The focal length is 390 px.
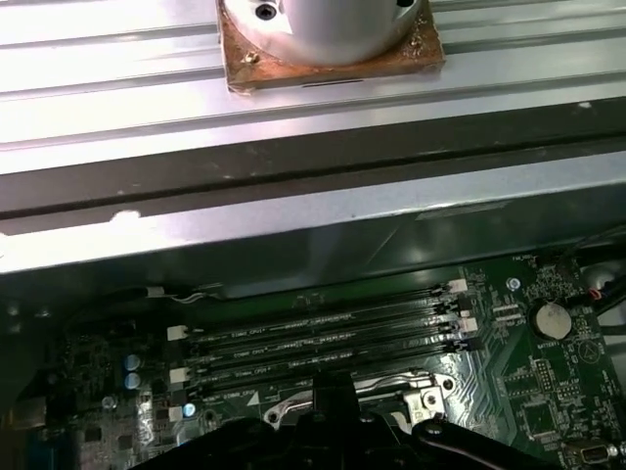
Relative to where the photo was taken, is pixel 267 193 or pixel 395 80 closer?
pixel 267 193

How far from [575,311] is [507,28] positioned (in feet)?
0.709

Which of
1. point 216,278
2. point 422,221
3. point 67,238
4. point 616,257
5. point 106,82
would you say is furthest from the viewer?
point 106,82

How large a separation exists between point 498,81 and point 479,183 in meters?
0.255

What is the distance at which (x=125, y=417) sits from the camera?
19.6 centimetres

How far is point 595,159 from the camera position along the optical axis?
78 millimetres

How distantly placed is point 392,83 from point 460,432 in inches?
9.48

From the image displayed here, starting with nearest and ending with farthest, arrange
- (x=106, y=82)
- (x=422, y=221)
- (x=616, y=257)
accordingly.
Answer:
(x=422, y=221), (x=616, y=257), (x=106, y=82)

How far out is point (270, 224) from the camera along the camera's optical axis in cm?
7.1

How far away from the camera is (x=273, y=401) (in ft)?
0.660

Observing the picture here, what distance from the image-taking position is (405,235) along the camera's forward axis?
139 mm

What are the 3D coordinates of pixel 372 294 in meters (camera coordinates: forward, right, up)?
(0.217, 0.034, -0.031)

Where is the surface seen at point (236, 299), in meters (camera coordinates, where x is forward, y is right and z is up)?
(0.211, -0.041, -0.033)

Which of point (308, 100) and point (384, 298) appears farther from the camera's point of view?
point (308, 100)

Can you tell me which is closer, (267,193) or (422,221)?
(267,193)

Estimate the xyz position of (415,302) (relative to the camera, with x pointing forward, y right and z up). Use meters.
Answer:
(0.216, 0.058, -0.035)

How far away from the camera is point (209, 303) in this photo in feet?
0.694

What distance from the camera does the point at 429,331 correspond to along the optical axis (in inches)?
8.30

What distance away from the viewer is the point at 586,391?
0.210m

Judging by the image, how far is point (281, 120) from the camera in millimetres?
268

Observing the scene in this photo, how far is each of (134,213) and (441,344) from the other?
0.183 metres

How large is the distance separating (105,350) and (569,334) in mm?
255

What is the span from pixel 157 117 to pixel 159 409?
18.5 cm
